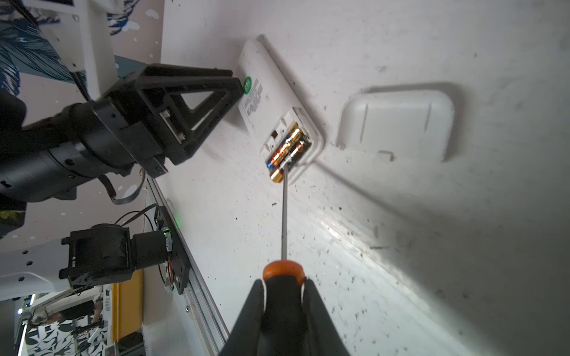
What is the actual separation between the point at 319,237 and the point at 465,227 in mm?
81

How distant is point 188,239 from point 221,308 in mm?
138

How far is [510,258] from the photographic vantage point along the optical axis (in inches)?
3.04

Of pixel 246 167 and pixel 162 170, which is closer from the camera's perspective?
pixel 162 170

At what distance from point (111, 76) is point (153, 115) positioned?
0.05m

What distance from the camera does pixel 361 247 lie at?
0.399ft

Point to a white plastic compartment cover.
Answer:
(398, 120)

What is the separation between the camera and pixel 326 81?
13.7 centimetres

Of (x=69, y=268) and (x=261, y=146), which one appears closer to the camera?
(x=261, y=146)

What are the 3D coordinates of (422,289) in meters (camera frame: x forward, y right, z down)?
(0.099, 0.069, 0.053)

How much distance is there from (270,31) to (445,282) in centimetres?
20.7

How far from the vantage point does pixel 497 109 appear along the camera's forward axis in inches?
3.08

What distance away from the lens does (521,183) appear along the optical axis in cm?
7.4

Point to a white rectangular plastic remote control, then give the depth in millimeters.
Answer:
(275, 80), 155 millimeters

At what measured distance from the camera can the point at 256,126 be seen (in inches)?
6.67

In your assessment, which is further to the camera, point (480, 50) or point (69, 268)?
point (69, 268)

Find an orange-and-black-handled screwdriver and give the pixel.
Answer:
[284,216]

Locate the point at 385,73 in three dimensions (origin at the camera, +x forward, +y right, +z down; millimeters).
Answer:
(109, 55, -51)

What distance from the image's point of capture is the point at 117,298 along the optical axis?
2.036 ft

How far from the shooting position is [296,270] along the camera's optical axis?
3.34 inches
